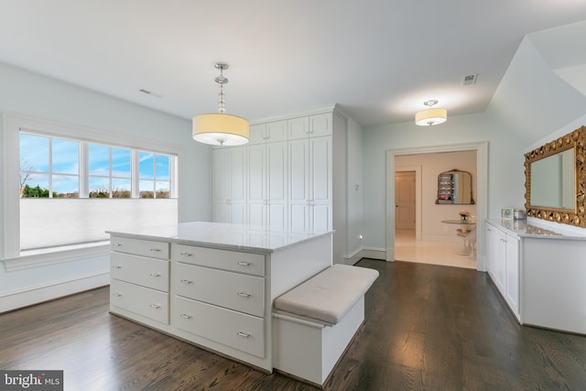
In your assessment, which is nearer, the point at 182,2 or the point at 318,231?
the point at 182,2

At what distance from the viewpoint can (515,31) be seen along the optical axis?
2.13 m

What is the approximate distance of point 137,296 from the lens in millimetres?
2430

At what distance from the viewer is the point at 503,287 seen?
304cm

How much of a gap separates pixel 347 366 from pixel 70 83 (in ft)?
13.9

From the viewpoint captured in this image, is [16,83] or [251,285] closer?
[251,285]

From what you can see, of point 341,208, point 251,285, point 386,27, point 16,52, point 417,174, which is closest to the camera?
point 251,285

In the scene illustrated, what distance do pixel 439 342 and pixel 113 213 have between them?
4240 millimetres

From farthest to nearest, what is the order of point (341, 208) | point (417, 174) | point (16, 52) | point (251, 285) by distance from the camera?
point (417, 174) > point (341, 208) > point (16, 52) > point (251, 285)

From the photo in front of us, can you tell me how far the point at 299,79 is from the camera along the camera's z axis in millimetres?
3051

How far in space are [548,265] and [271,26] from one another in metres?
3.16

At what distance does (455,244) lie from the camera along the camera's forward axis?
658cm

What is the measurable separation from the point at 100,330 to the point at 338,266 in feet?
7.25

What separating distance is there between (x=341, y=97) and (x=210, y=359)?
3278 millimetres

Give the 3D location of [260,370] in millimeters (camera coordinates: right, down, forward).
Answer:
(-222, 1194, 1810)

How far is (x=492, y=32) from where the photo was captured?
215 centimetres

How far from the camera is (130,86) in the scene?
329 cm

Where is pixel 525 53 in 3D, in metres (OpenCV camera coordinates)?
(2.07, -1.26, 2.36)

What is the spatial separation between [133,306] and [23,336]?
84cm

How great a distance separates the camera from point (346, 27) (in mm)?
2127

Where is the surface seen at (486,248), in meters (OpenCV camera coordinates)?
(2.97, 0.81, 4.07)

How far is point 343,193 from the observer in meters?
4.30

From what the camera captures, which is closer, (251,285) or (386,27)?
(251,285)
